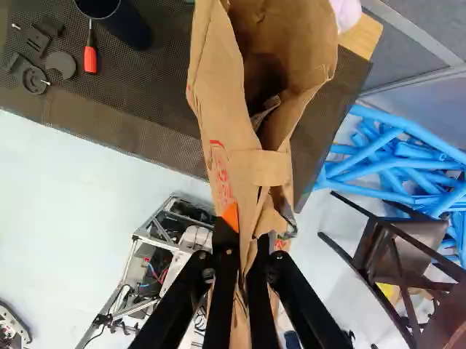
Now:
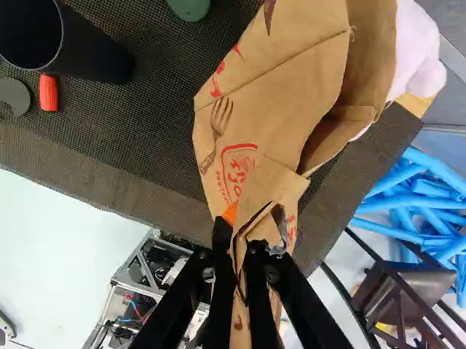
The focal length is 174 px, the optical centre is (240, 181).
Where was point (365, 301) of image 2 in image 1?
[365, 256]
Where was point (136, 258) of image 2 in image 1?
[152, 223]
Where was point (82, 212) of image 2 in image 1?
[96, 204]
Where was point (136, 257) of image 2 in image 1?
[152, 222]
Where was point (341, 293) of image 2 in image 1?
[341, 255]
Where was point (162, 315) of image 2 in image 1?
on the gripper
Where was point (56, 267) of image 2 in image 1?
[71, 262]
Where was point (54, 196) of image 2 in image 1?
[70, 191]
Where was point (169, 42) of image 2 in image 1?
[176, 18]
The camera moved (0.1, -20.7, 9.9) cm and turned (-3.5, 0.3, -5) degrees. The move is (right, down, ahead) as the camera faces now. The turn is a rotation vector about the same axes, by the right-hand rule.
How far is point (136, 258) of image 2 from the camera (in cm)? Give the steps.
Match in image 1: (152, 223)
Lens distortion: small
With the camera's turn undone = (152, 223) rotated by (3.5, -0.3, 5) degrees = (149, 204)
Parallax in y = 204 − 258 = -54 px
Pixels from centre = 204 − 181 = 23 px
Depth = (focal length × move down − pixels from centre × move ahead) / parallax = (174 × (-20.7) − 23 × 9.9) / (-54) = (-3601.8 − 227.7) / (-54) = -3829.5 / (-54) = 70.9 cm
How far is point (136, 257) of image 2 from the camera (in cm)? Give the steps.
Match in image 1: (152, 222)
Lens distortion: small
With the camera's turn undone = (152, 222) rotated by (3.5, -0.3, 5) degrees = (149, 203)
Parallax in y = 203 − 257 = -54 px
Pixels from centre = 203 − 181 = 22 px
Depth = (focal length × move down − pixels from centre × move ahead) / parallax = (174 × (-20.7) − 22 × 9.9) / (-54) = (-3601.8 − 217.8) / (-54) = -3819.6 / (-54) = 70.7 cm
